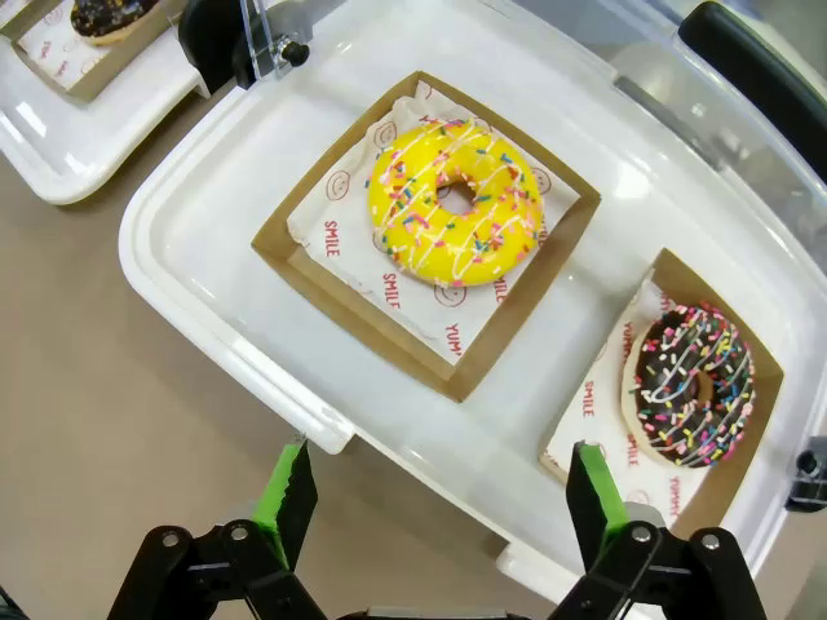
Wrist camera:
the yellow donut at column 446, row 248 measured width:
4 inches
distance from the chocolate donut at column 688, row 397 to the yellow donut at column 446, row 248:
6 inches
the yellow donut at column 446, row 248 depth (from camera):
9 inches
